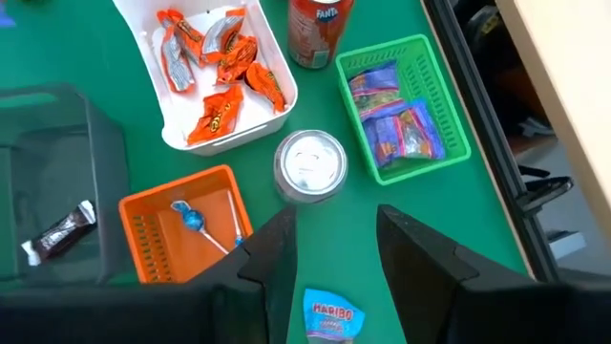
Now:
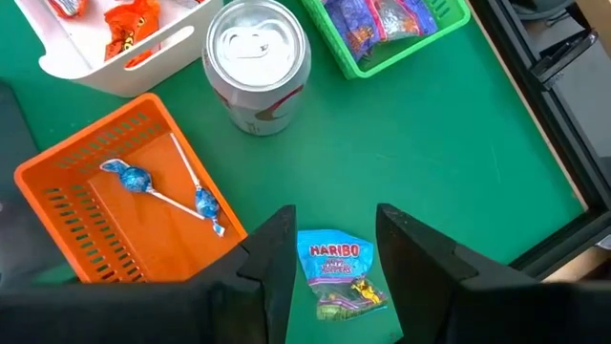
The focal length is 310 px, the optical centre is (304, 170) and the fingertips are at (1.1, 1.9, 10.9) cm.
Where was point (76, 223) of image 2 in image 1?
[147, 246]
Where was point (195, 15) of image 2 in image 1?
[272, 121]
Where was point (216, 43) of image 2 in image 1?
[286, 155]
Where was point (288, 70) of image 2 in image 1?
[330, 183]
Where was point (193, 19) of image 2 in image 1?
[269, 122]
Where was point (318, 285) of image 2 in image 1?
[314, 337]
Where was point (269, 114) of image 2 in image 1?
[309, 203]
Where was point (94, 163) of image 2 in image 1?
[167, 202]
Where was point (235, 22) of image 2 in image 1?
[302, 143]
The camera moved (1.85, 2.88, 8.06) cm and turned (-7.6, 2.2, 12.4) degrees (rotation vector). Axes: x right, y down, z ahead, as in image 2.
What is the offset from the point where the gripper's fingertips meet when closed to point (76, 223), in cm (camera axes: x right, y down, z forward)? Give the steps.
In image 1: (147, 246)
Lens distortion: small
Without the rotation = (147, 246) rotated by (7.6, -2.2, -12.4) degrees = (152, 237)
Disparity in x = 152 - 76 = 76 px
Pixels from centre = 152 - 304 = -152 px
Depth = (focal length * move right - pixels from centre * move ahead) / disparity = (310 * 1.85 - (-152) * 8.06) / 76 = (573.5 - (-1225.12)) / 76 = 1798.62 / 76 = 23.7 cm
Right of the camera ≈ -17.6 cm
Down from the camera ≈ 4.1 cm
Offset = (right, down, depth) - fingertips = (-17.6, 4.1, 23.7) - (1.1, 1.9, 10.9) = (-18.7, 2.2, 12.8) cm
If I closed now, would that point be between the fingertips? no
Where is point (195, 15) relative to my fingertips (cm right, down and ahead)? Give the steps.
In image 1: (272, 121)
Lens distortion: small
Without the rotation = (272, 121) rotated by (7.6, -2.2, -12.4) degrees = (244, 87)
Disparity in y = 87 - 15 = 72 px
Pixels from centre = 87 - 170 = -83 px
Depth = (focal length * move down - pixels from centre * move ahead) / disparity = (310 * 2.88 - (-83) * 8.06) / 72 = (892.8 - (-668.98)) / 72 = 1561.78 / 72 = 21.7 cm
Right of the camera = (x - centre x) * depth / focal length = (195 - 304) * 21.7 / 310 = -7.6 cm
Down from the camera = (y - centre y) * depth / focal length = (15 - 170) * 21.7 / 310 = -10.8 cm
Offset = (right, down, depth) - fingertips = (-7.6, -10.8, 21.7) - (1.1, 1.9, 10.9) = (-8.7, -12.7, 10.8) cm
If I closed now, would that point be between the fingertips? no
